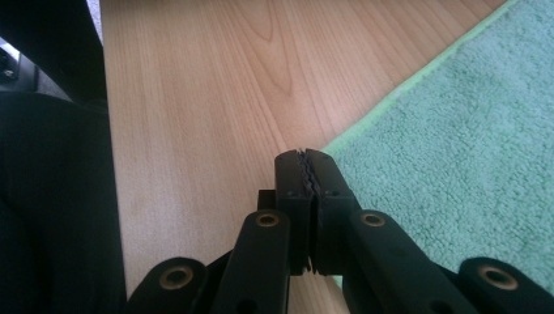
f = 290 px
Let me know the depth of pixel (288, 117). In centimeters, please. approx. 14.8 cm
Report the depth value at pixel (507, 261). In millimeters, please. approx. 115 mm
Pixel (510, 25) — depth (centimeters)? approx. 15.8 cm
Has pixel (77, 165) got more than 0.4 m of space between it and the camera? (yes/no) no
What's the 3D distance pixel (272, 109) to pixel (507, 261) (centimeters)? approx. 12.3 cm
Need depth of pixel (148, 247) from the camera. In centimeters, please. approx. 12.9 cm
